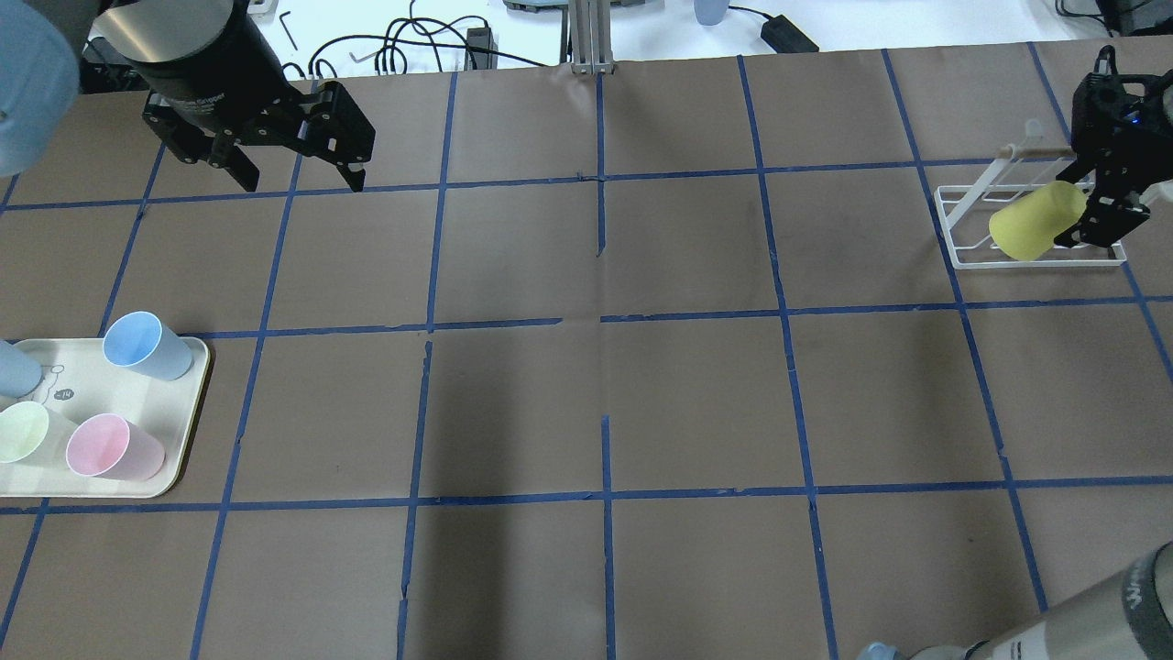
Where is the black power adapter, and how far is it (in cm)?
(777, 31), 116.2 cm
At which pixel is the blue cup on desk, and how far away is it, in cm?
(707, 12), 118.3 cm
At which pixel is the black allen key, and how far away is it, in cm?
(281, 16), 129.2 cm
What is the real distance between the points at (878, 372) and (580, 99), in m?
0.620
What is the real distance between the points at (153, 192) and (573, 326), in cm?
72.2
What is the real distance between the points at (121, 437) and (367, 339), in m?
0.307
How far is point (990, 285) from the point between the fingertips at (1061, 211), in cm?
14.2
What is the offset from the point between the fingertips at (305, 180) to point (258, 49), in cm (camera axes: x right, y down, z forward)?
3.0, -5.1, -13.5
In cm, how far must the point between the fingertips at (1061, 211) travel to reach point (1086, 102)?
17.6
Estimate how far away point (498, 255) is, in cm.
93.8
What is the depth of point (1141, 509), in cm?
74.4
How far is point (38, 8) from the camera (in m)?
0.248
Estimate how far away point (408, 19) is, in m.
1.234
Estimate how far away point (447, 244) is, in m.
0.947
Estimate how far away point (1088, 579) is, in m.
0.721
